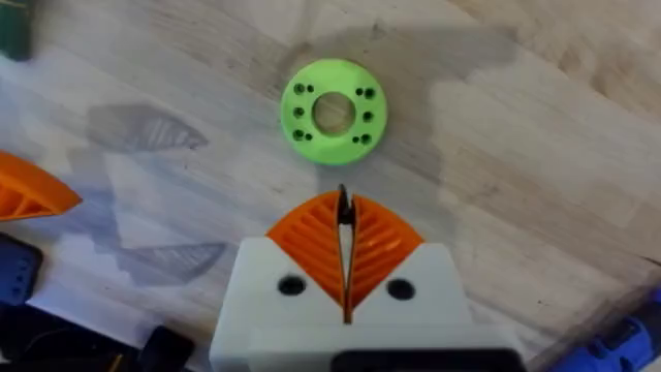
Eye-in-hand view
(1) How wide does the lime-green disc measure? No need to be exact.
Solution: The lime-green disc is approximately 0.09 meters in width.
